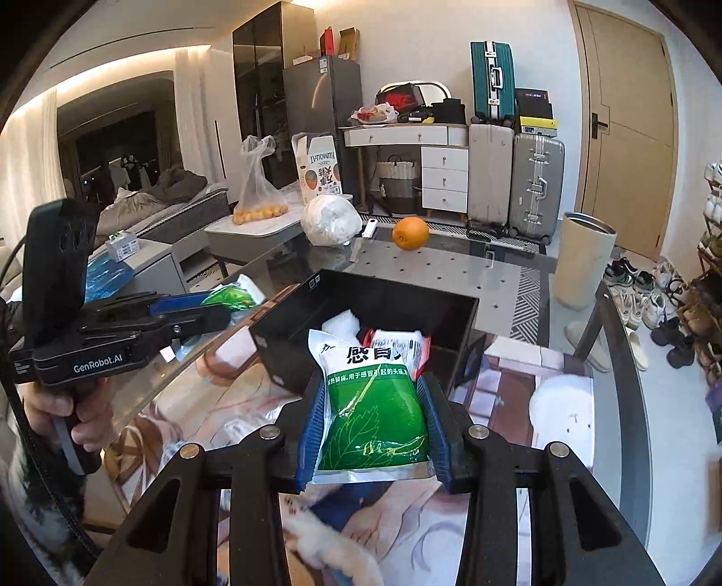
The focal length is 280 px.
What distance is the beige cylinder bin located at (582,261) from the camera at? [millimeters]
283
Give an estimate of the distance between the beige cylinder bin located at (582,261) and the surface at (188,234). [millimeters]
1974
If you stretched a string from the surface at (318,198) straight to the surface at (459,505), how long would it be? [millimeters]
566
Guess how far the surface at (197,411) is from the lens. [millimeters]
236
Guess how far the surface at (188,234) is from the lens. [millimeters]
1480
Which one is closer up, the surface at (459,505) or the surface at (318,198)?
surface at (459,505)
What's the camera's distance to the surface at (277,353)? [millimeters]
223
